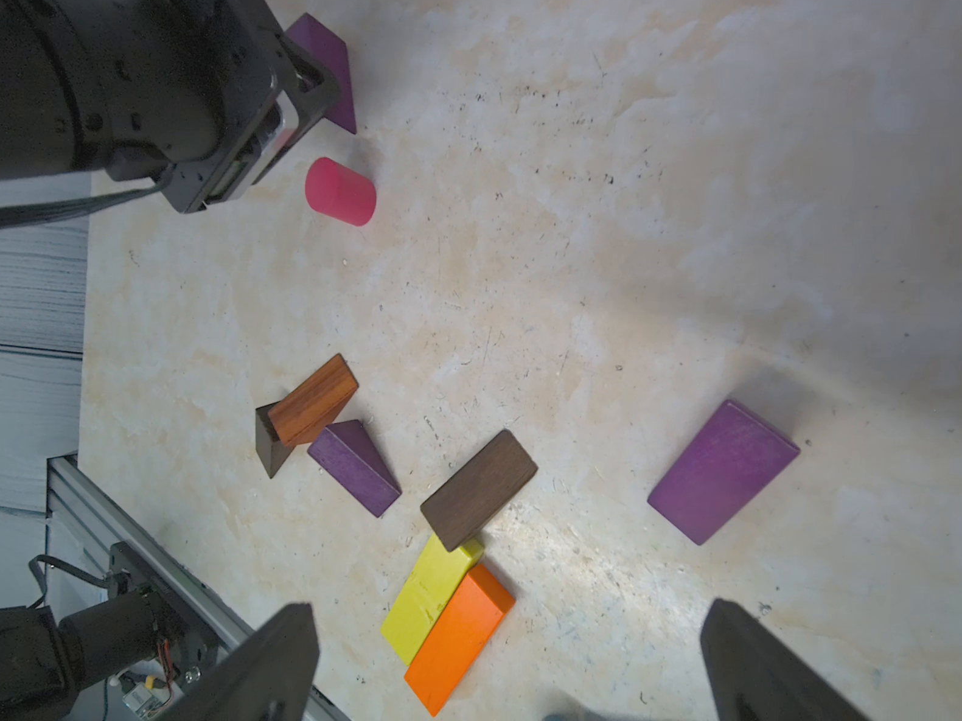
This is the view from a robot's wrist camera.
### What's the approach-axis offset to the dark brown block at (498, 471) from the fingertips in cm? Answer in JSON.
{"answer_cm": 11.6}

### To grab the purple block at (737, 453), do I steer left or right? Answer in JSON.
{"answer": "right"}

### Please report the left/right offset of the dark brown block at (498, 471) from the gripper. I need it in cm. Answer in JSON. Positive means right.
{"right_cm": -1.0}

